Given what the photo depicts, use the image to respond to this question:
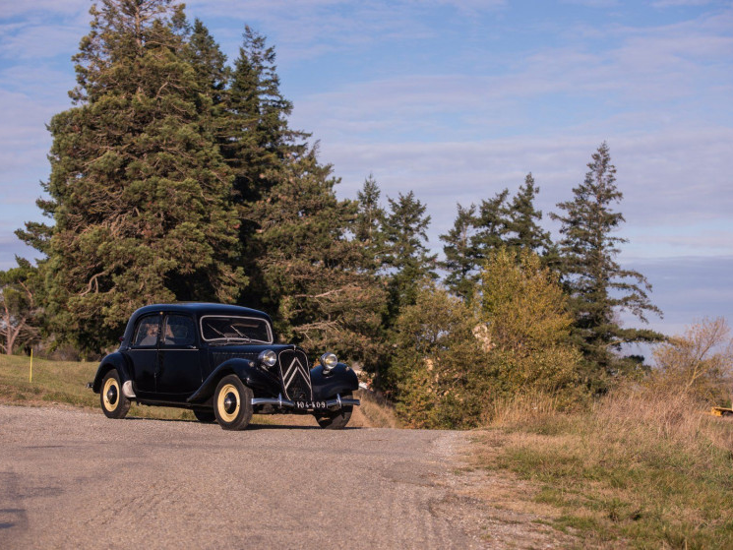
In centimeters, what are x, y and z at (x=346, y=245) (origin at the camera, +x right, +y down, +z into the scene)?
(-113, -170, 4569)

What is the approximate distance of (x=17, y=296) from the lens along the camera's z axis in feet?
239

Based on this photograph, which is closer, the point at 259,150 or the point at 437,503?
the point at 437,503

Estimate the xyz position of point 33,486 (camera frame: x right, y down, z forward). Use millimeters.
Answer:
(-2898, 1844, 6931)

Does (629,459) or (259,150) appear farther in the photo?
(259,150)

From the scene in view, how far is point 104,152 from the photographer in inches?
1371

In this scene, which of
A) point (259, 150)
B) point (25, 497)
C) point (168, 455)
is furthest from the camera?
point (259, 150)

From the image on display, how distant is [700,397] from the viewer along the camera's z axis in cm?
1730

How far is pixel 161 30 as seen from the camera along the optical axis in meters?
39.2

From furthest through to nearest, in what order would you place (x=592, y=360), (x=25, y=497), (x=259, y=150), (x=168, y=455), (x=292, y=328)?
(x=592, y=360)
(x=259, y=150)
(x=292, y=328)
(x=168, y=455)
(x=25, y=497)

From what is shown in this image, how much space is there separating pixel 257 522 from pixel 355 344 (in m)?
36.3

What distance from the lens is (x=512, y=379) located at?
1385 inches

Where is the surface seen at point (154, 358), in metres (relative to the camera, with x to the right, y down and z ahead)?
(-3.82, 1.51, 14.35)

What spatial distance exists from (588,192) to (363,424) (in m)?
42.5

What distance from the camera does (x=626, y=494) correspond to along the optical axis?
787 cm

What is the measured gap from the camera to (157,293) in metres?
32.1

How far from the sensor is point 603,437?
11.6 meters

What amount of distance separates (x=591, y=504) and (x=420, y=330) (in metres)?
38.8

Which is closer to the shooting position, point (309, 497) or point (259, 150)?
point (309, 497)

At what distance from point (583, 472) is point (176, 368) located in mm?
7688

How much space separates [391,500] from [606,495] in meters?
2.28

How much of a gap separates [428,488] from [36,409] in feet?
34.0

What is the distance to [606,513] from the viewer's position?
6.91 metres
